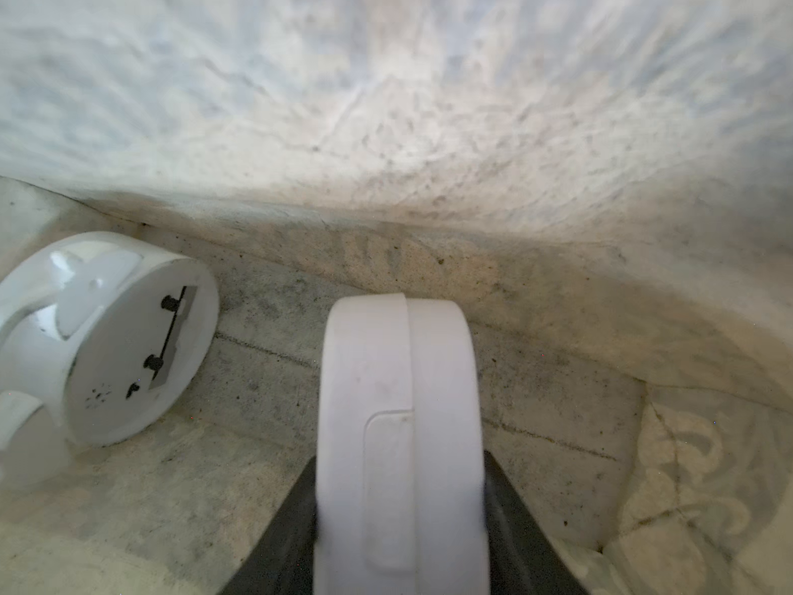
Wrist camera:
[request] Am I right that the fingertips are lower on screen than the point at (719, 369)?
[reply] yes
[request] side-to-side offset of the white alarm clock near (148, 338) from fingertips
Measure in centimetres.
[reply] 12.3 left
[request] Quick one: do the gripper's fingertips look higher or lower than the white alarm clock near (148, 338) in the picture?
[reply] lower
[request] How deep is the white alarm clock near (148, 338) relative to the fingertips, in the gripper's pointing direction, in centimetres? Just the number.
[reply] 7.1
